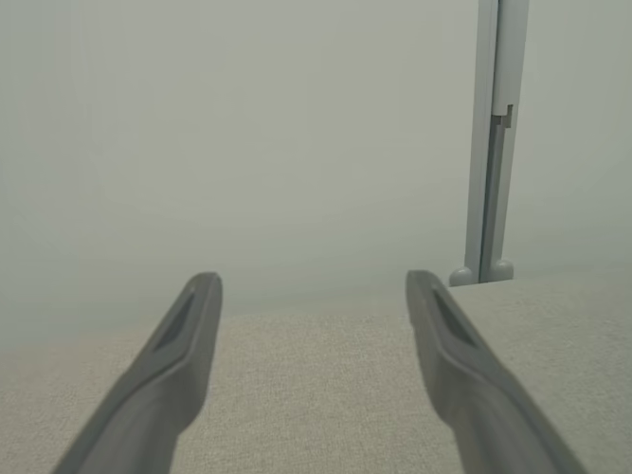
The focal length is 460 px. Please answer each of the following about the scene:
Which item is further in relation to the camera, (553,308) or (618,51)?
(618,51)

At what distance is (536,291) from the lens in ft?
1.518

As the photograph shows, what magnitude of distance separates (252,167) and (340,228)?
0.557ft

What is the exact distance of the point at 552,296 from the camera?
0.450 m

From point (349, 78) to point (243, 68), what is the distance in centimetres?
14.8

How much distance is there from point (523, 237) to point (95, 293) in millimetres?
718

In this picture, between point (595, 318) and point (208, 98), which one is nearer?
point (595, 318)

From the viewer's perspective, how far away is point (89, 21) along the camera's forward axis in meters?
0.598

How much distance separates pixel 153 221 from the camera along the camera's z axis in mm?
700

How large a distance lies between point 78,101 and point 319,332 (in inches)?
18.46

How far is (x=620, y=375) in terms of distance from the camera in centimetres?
32.7

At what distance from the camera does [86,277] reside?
0.714 meters

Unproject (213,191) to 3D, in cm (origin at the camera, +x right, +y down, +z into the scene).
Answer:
(-15.1, -6.8, 69.7)

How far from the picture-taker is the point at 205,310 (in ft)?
0.299

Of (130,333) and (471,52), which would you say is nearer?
(130,333)

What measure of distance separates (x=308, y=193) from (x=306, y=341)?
0.347 m

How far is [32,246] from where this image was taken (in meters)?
0.685

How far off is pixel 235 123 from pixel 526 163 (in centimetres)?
46.9

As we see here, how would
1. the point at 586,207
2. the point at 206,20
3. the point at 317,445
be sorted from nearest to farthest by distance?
the point at 317,445 < the point at 206,20 < the point at 586,207

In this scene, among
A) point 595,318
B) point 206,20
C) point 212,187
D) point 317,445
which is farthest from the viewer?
point 212,187

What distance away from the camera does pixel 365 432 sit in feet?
0.989

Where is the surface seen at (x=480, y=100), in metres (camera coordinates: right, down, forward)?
(0.253, -0.209, 0.708)

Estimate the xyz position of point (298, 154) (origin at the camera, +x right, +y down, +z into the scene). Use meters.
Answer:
(-0.024, -0.125, 0.696)
